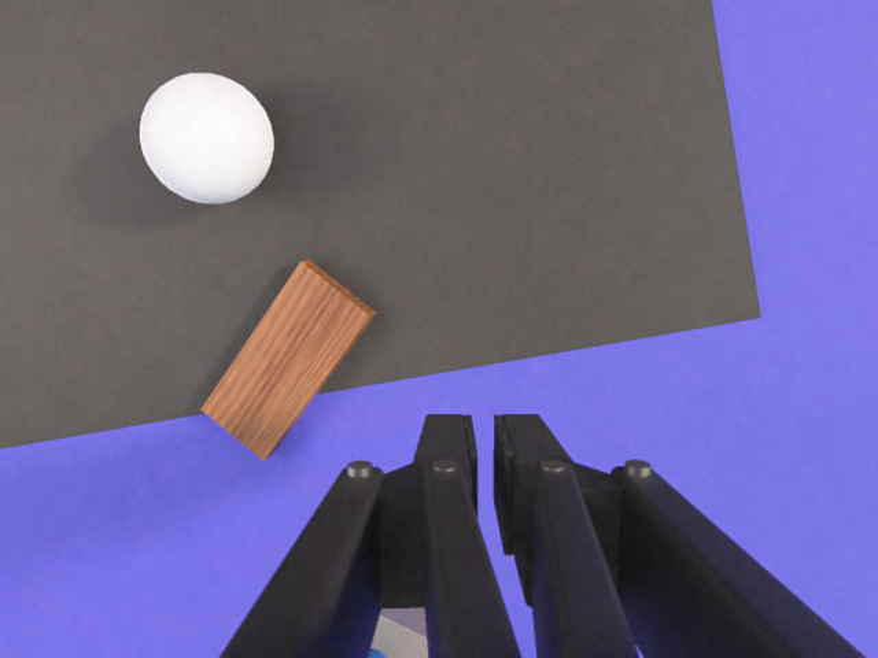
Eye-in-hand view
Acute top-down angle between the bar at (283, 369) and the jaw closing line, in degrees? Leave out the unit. 53
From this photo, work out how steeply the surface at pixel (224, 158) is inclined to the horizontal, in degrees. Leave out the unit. 48
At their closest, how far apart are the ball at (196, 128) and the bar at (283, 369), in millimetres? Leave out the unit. 28
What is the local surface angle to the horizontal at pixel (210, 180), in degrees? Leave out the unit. 50
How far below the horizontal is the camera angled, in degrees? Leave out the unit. 75
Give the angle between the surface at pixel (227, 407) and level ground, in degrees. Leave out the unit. 0
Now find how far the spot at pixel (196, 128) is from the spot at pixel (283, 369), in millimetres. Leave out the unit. 84
